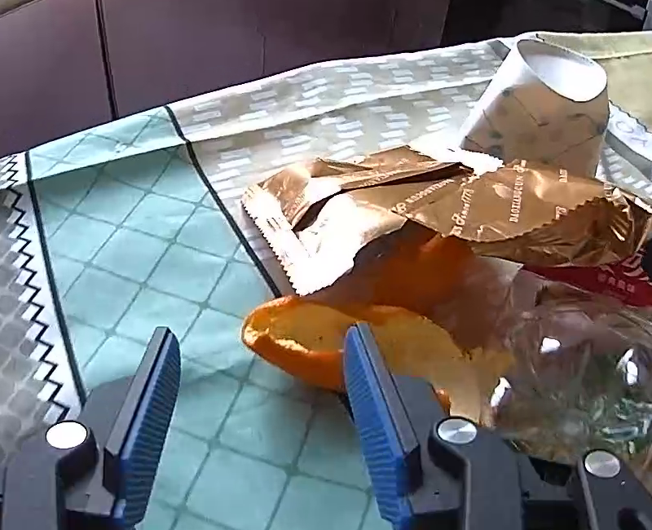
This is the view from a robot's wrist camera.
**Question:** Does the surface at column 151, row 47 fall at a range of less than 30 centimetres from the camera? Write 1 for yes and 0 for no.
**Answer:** 0

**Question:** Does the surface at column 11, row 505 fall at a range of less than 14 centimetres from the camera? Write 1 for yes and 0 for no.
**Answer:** 1

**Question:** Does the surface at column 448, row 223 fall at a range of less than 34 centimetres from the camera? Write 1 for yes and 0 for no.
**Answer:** 1

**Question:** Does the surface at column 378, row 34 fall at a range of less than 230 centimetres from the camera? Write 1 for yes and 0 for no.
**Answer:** 1

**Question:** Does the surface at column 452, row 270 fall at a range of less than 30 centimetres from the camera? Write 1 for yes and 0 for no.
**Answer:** 1

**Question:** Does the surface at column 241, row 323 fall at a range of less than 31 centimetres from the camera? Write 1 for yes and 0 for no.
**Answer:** 1

